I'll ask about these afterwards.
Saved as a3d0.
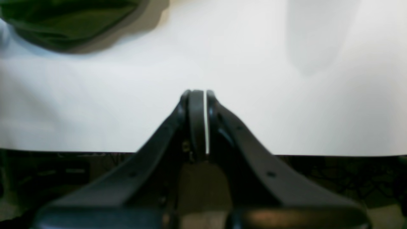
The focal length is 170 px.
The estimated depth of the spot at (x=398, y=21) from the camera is 8.7 in.
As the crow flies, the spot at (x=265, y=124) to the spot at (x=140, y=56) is 6.5 in.
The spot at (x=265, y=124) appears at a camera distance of 8.2 in.
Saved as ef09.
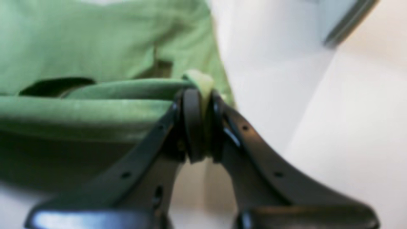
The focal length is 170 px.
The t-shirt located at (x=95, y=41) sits 9.4 in from the camera.
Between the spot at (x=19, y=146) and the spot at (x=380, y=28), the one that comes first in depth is the spot at (x=19, y=146).
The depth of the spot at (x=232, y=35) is 11.1 in.
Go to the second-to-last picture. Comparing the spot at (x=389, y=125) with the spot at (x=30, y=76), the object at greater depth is the spot at (x=389, y=125).
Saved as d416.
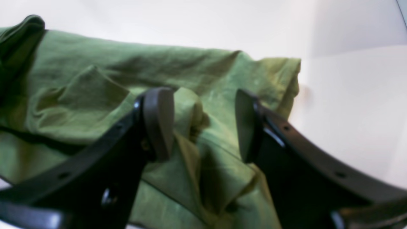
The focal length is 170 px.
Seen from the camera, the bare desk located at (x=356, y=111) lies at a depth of 7.3 in.
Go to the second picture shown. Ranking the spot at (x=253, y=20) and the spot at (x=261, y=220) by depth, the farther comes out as the spot at (x=253, y=20).
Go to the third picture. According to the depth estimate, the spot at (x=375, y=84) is 7.8 in from the camera.
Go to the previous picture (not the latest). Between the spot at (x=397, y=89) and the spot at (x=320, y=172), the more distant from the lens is the spot at (x=397, y=89).
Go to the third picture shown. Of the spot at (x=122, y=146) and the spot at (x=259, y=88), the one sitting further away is the spot at (x=259, y=88).
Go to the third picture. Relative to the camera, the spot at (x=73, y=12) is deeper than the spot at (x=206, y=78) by 2.2 in.
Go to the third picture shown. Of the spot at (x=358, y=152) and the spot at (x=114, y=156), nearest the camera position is the spot at (x=114, y=156).
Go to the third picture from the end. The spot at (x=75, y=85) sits 7.6 in from the camera.
